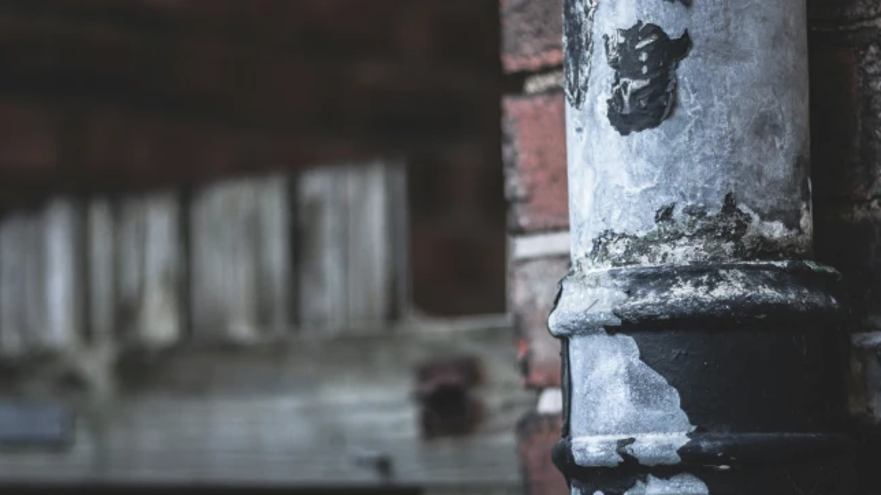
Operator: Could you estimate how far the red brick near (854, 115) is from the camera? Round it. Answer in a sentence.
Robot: The distance between the lens and the red brick near (854, 115) is 39 inches.
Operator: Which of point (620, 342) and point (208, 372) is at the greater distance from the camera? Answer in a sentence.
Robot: When point (620, 342) and point (208, 372) are compared by camera distance, the farther is point (208, 372).
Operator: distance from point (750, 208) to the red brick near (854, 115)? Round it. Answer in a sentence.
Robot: The Euclidean distance from point (750, 208) to the red brick near (854, 115) measures 3 inches.
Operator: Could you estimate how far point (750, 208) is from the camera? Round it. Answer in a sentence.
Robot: From the lens, point (750, 208) is about 37 inches away.
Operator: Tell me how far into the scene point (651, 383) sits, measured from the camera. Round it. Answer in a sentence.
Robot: The camera sees point (651, 383) at a depth of 36 inches.
